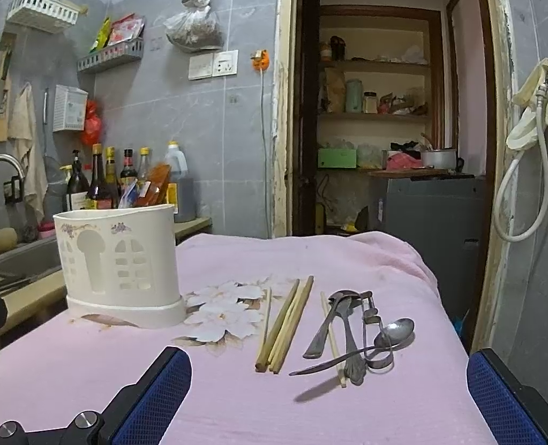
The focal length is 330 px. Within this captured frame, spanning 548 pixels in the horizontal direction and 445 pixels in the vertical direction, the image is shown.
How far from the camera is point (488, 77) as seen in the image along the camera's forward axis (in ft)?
2.884

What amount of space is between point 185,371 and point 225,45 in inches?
42.37

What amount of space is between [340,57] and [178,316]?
86.54 inches

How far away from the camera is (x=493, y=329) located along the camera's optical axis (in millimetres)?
889

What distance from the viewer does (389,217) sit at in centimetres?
127.1

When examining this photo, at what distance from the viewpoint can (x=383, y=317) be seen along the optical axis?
1.110ft

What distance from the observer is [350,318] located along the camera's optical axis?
33.9 cm

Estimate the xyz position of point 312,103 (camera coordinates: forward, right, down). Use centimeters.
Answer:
(178.5, 19.8, -68.2)

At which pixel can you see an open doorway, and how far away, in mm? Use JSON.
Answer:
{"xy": [383, 111], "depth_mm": 2076}

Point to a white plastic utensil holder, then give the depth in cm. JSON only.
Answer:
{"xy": [120, 267], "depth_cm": 33.5}

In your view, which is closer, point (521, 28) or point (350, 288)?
point (350, 288)

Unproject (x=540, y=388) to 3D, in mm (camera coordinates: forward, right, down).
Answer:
(633, 768, 478)

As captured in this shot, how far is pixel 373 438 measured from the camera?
6.74 inches

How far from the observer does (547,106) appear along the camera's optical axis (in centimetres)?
56.6

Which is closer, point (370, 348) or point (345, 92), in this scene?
point (370, 348)

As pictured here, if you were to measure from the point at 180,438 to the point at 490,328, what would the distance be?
1.089 metres

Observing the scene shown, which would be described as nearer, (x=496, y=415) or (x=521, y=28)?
(x=496, y=415)

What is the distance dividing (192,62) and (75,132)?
1.588 feet

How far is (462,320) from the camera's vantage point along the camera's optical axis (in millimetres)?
1190
